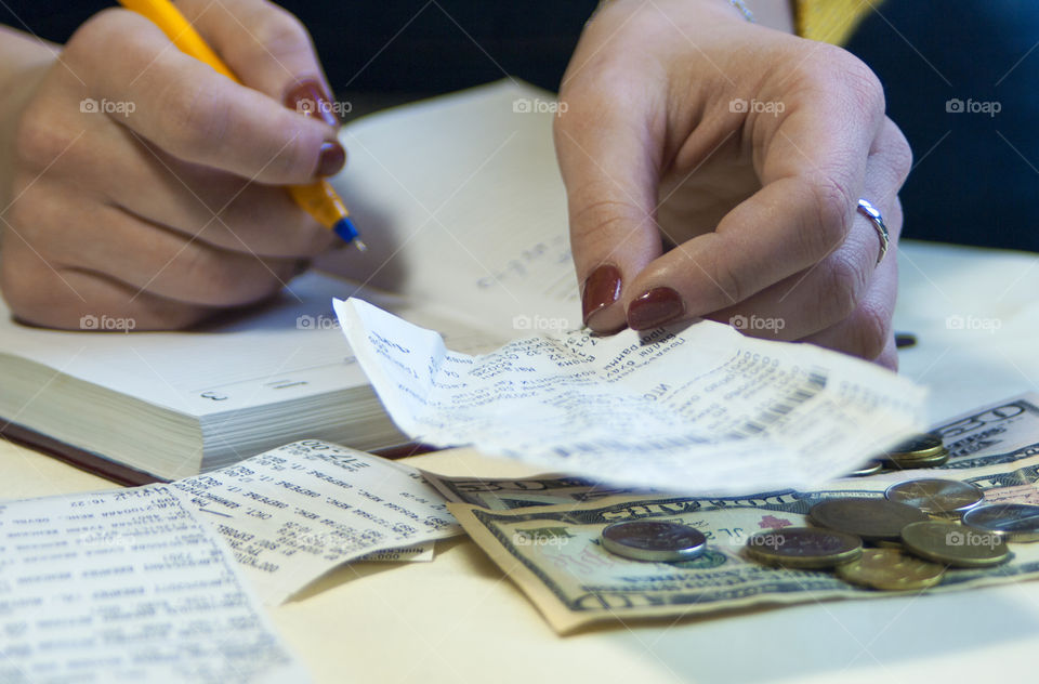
Q1. Length of the straight line joining the gold colored coin at (803, 548) and the silver coin at (654, 540)? (Unit: metres) Return JSON.
A1. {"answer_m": 0.030}

Q2. Sanity check: how long is the crumpled receipt at (641, 402) really? (Unit: metres) Return JSON.
A2. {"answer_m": 0.111}

Q3. How long is it, the silver coin at (654, 540)? (Unit: metres) Return JSON.
A3. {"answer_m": 0.021}

